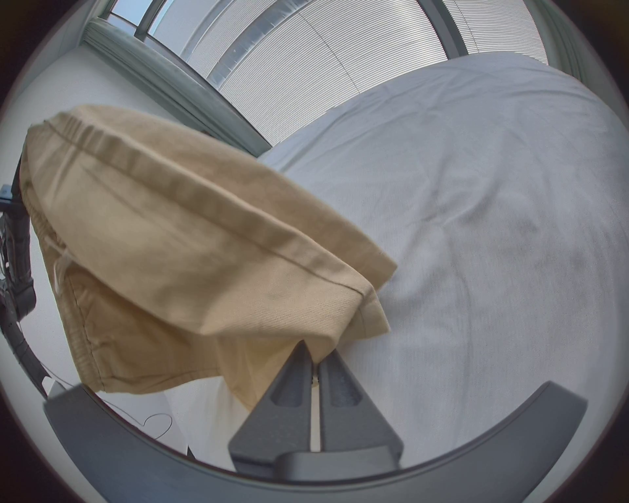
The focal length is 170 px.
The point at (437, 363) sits 9.3 centimetres from the camera.
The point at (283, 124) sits 100.1 centimetres from the camera.
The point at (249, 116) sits 97.1 centimetres from the camera.
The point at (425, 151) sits 19.9 centimetres from the camera.
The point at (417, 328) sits 11.6 centimetres from the camera.
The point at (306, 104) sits 87.0 centimetres from the camera.
